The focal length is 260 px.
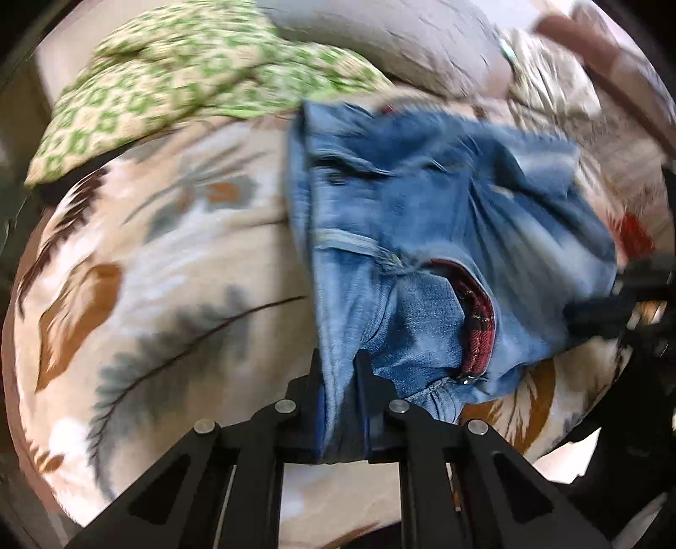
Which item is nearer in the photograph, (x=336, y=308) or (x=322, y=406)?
(x=322, y=406)

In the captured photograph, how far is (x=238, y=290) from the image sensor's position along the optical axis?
0.180 m

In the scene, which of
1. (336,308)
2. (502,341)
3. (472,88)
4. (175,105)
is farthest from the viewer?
(472,88)

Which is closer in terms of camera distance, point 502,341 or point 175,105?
point 502,341

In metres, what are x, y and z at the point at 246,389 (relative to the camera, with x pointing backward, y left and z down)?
(-0.150, 0.057, 0.063)

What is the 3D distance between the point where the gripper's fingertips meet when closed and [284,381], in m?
0.047

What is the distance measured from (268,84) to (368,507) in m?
0.500

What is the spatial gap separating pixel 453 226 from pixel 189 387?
0.224 metres

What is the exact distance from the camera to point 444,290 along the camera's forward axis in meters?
0.131

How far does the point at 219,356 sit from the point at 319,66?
489 millimetres

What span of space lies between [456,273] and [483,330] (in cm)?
3.6

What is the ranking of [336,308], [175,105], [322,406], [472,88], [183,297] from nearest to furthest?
[322,406], [336,308], [183,297], [175,105], [472,88]

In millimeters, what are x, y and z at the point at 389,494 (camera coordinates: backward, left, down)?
(-128, -35, 134)

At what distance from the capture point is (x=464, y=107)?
0.400 m

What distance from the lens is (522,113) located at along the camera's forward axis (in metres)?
0.469

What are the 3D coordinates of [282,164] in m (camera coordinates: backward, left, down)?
(-0.255, 0.058, -0.136)

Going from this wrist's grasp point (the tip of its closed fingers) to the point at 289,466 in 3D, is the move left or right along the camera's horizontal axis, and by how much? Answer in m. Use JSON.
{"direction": "left", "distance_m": 0.029}

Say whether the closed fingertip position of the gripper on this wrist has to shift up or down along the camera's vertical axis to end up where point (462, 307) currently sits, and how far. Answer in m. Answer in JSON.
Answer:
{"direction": "up", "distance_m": 0.025}

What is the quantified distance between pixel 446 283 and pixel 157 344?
0.196m

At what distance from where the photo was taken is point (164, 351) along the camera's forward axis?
15.3 cm

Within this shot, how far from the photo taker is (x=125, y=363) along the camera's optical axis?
0.470ft

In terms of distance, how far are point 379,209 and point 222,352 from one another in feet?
0.472

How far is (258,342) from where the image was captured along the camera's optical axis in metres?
0.164

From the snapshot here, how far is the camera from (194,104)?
266 millimetres

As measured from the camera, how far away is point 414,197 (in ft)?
0.598

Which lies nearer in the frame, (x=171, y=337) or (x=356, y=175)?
(x=171, y=337)

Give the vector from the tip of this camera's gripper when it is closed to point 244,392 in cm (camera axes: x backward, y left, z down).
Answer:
(-1.9, 5.8, 3.1)
